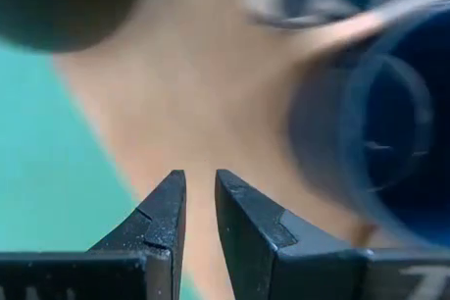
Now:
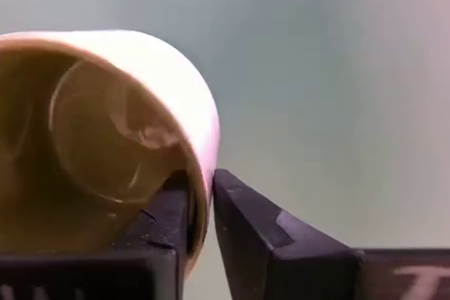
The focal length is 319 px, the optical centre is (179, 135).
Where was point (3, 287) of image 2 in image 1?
on the gripper
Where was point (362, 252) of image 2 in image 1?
on the gripper
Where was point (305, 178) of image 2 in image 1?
hidden
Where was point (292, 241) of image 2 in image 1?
on the gripper
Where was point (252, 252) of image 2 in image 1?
on the gripper
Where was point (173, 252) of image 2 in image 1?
on the gripper
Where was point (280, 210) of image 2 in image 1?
on the gripper
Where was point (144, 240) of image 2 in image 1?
on the gripper
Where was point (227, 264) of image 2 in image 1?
on the gripper
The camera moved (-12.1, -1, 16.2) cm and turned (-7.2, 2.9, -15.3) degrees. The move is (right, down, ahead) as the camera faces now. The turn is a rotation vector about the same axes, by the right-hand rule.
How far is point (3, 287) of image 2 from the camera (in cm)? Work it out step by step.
In image 1: it moves with the camera, so can't triangulate
Estimated depth ≈ 3.5 cm
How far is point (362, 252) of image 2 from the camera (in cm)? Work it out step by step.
In image 1: it moves with the camera, so can't triangulate
Estimated depth ≈ 3.6 cm
